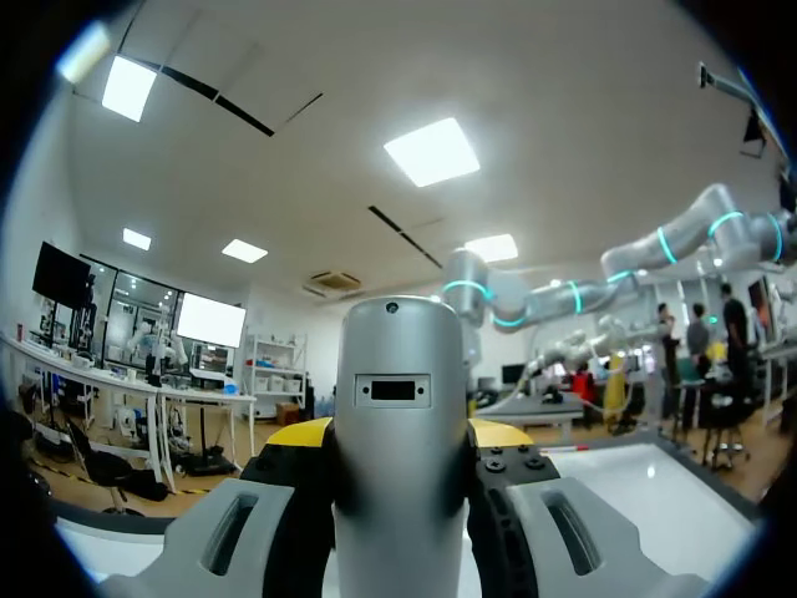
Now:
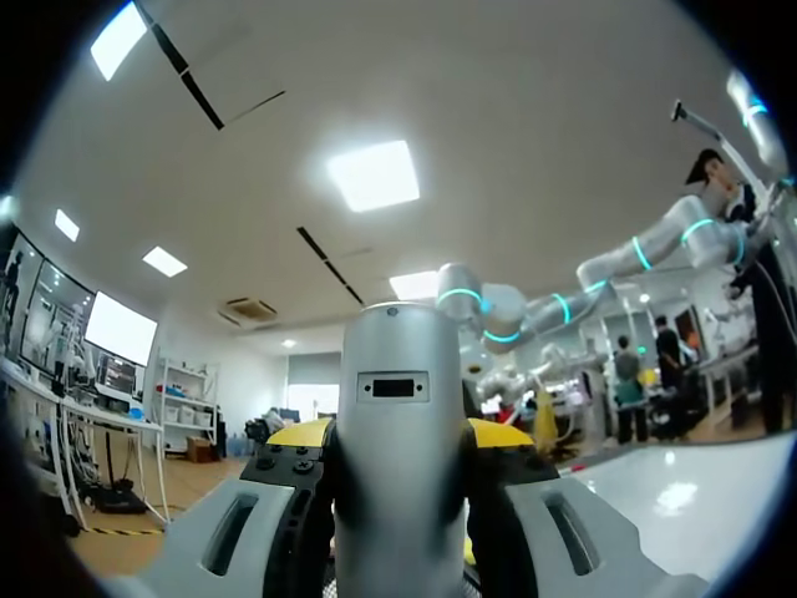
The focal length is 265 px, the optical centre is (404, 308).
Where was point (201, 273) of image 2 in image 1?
[281, 256]
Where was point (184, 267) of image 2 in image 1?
[265, 252]
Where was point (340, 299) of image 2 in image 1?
[420, 266]
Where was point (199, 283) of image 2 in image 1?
[282, 264]
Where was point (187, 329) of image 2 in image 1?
[274, 306]
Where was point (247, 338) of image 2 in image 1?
[334, 307]
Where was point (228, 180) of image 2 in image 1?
[292, 175]
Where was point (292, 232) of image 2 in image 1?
[363, 211]
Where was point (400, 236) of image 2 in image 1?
[468, 204]
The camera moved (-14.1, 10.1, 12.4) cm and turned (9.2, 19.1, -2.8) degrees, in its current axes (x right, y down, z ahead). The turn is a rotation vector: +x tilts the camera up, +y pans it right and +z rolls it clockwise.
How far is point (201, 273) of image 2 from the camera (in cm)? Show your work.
In image 1: (281, 256)
Lens distortion: too large to triangulate
Estimated depth ≈ 272.3 cm
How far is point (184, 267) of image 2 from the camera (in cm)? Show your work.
In image 1: (265, 252)
Lens distortion: too large to triangulate
Estimated depth ≈ 253.3 cm
